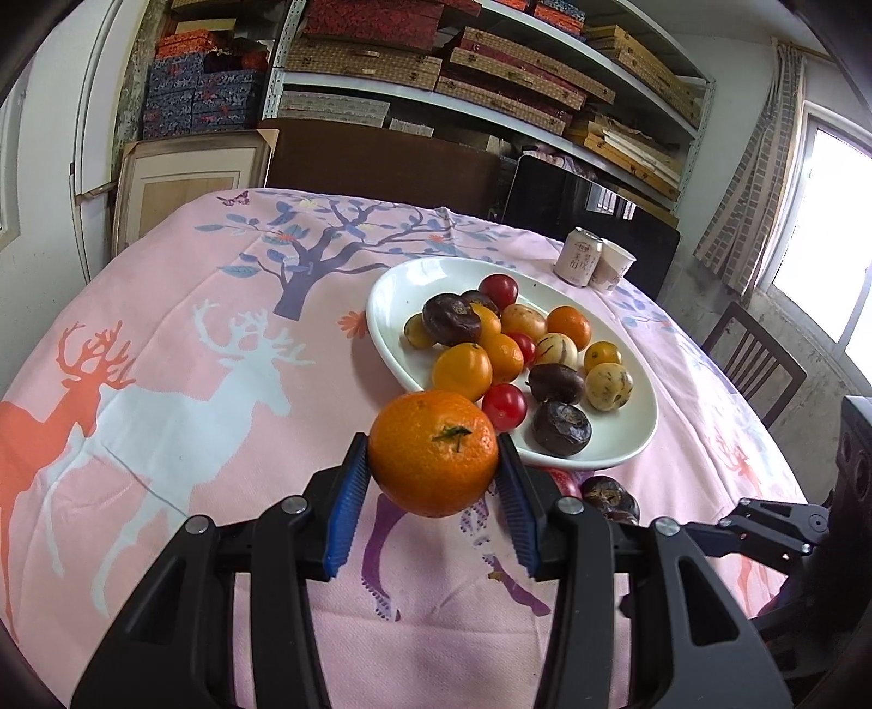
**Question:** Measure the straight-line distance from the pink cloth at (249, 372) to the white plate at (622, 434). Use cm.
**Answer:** About 26.9 centimetres.

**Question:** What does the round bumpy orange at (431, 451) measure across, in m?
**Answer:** About 0.042 metres.

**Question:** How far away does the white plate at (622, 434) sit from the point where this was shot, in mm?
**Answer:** About 224 millimetres.

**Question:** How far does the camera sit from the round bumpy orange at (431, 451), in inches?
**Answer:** About 3.8 inches.

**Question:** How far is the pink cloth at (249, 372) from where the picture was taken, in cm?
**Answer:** About 19.2 centimetres.

